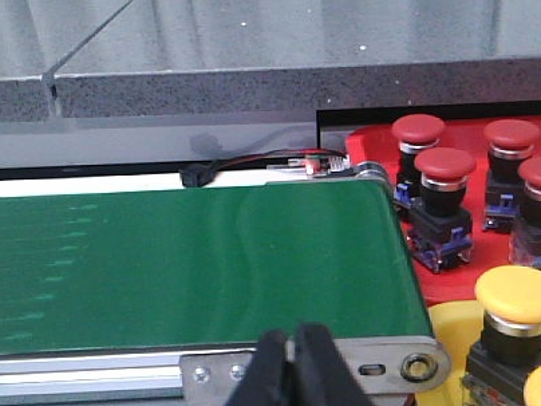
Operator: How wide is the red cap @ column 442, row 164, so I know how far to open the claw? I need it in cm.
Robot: Close to 3.7 cm.
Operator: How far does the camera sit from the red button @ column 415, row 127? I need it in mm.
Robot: About 466 mm.
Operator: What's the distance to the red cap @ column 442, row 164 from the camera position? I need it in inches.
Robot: The depth is 16.3 in.
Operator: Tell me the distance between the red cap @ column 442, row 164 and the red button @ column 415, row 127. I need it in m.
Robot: approx 0.059 m
